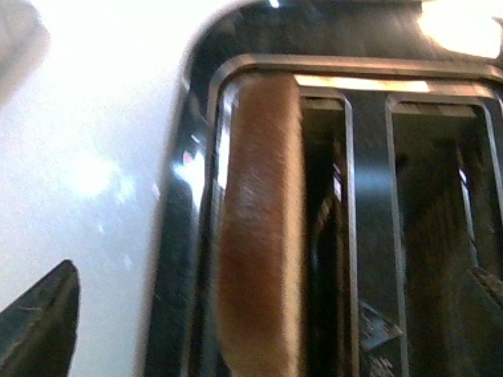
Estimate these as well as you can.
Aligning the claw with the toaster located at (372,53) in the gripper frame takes two inches right and zero inches up.
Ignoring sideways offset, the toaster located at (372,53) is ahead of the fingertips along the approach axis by five inches.
